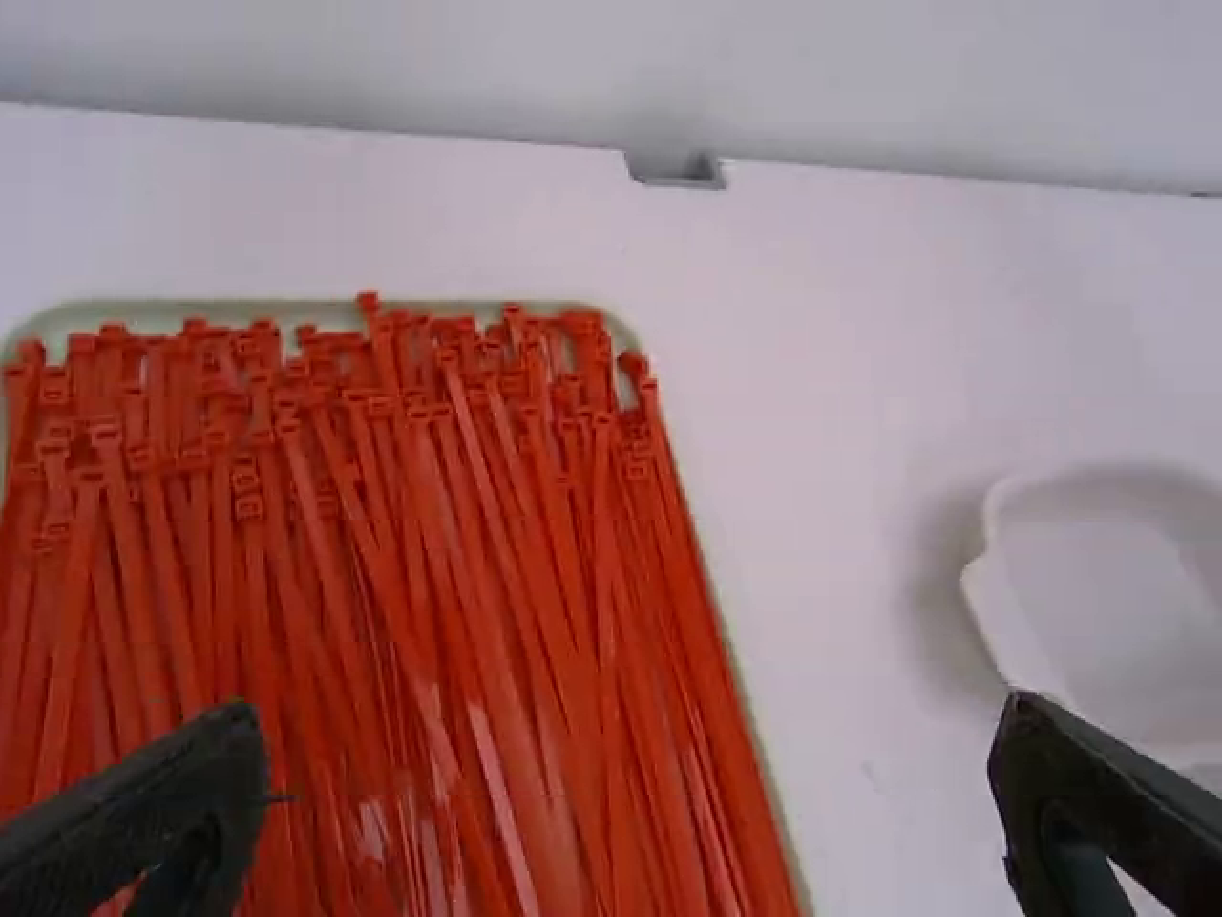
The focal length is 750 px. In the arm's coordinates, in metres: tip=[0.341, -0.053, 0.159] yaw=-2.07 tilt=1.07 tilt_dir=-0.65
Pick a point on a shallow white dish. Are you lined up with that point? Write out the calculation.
Shallow white dish: pixel (1108, 595)
Spot straight below the gripper: (481, 873)
Gap right in the picture: about 0.319 m
Gap up in the picture: about 0.138 m
Picture right, in the arm's axes = (cos(yaw), sin(yaw)) = (cos(-2.07), sin(-2.07)) = (-0.479, -0.878)
Picture up, in the arm's axes = (-sin(yaw), cos(yaw)) = (0.878, -0.479)
Move = gap right * picture right + gap up * picture up = 0.319 * (-0.479, -0.878) + 0.138 * (0.878, -0.479) = (-0.032, -0.346) m
Goal = tip + move = (0.341, -0.053) + (-0.032, -0.346) = (0.309, -0.399) m
Distance to move = sqrt((-0.032)^2 + (-0.346)^2) = 0.347 m
Lined up (within 0.02 m)? 0.347 >= 0.02, so no
